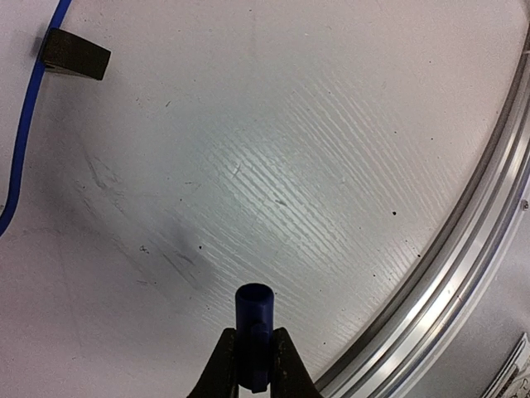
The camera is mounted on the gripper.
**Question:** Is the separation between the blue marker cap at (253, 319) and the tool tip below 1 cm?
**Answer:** no

